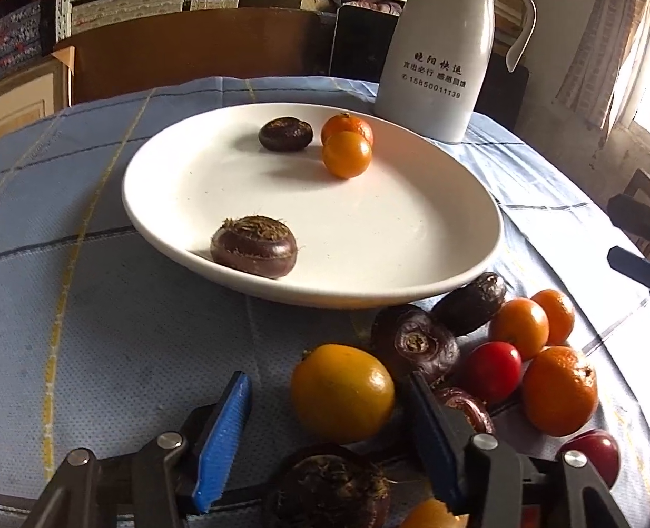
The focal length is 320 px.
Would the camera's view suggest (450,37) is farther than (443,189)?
Yes

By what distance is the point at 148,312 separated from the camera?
143mm

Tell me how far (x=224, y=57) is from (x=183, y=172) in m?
0.94

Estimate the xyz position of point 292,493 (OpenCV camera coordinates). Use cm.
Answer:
(-1.0, 6.8, 7.9)

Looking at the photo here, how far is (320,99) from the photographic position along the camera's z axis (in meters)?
0.44

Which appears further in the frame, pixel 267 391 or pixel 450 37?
pixel 450 37

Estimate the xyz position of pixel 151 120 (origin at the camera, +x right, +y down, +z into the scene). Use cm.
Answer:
(-20.9, -18.1, 32.7)

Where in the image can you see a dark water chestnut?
(463, 407)

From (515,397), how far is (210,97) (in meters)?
0.48

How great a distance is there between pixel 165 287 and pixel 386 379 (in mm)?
121

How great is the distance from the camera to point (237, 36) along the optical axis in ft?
2.78

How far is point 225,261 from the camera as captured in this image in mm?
136

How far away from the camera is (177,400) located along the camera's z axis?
11.5 cm

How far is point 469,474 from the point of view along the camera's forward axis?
0.199 feet

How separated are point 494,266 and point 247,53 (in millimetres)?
1057

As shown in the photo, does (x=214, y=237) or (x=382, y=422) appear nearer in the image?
(x=382, y=422)

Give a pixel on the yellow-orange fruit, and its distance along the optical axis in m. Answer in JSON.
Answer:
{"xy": [342, 392], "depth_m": 0.097}

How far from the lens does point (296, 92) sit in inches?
17.80

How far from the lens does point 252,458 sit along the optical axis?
0.10 metres
